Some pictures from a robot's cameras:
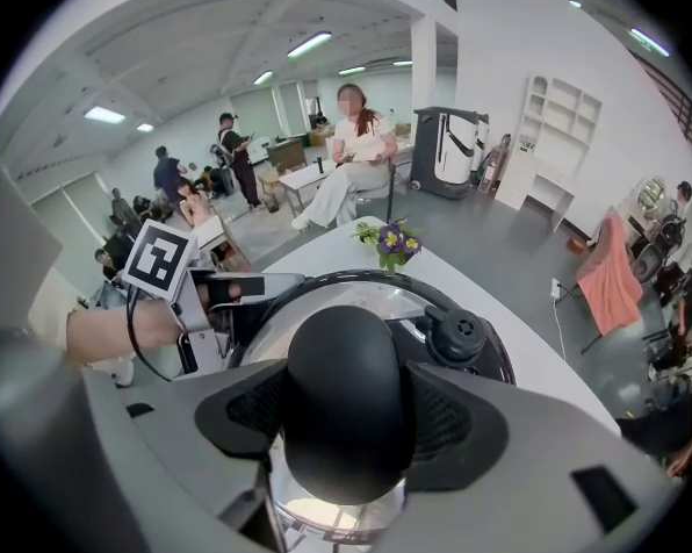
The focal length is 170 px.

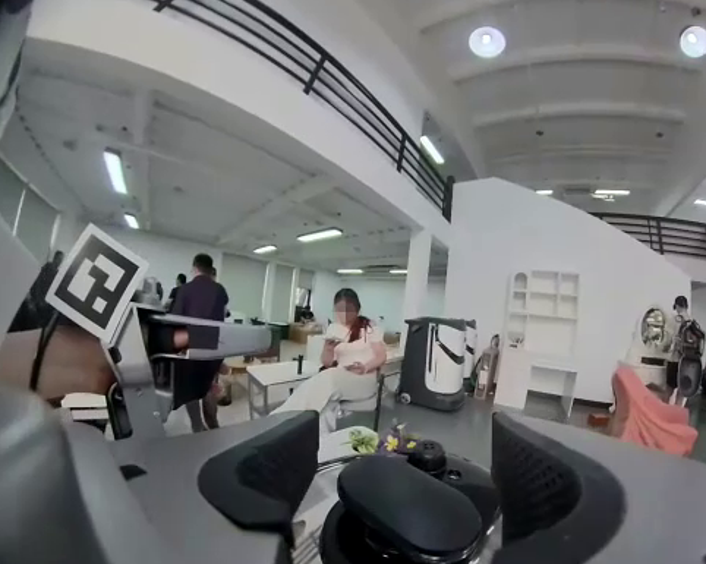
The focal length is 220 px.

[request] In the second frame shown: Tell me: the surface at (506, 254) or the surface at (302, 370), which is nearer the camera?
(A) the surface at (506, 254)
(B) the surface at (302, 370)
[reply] B
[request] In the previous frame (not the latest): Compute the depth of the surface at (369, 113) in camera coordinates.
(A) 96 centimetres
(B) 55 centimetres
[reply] A
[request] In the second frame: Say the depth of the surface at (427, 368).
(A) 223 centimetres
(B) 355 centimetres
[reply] A
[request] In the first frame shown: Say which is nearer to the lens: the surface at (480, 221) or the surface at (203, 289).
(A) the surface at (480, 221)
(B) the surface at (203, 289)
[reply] B
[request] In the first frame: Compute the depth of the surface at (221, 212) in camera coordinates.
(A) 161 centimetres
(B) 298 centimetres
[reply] B
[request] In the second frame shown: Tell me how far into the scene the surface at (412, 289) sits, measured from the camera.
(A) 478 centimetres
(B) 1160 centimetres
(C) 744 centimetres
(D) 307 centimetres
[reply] D
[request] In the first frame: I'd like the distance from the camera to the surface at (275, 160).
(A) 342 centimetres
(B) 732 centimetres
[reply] A
